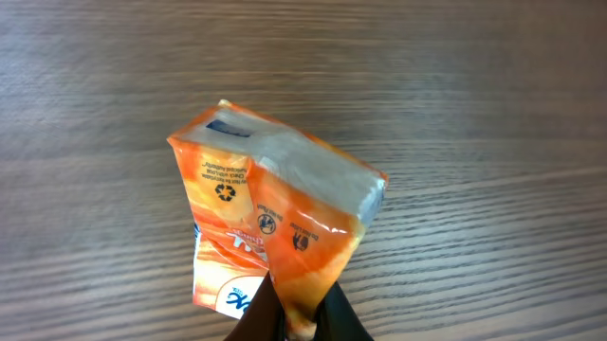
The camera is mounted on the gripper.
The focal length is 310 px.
pixel [561, 76] depth: 6.6 inches
camera-to-pixel [403, 26] distance: 5.7 inches
pixel [275, 229]-pixel [111, 55] closer to camera: Pixel [275, 229]
larger camera distance pixel [524, 74] or pixel [527, 236]: Pixel [527, 236]
Euclidean pixel [527, 236]–pixel [275, 229]: 8.0 inches
pixel [25, 162] distance from viewpoint: 5.1 inches
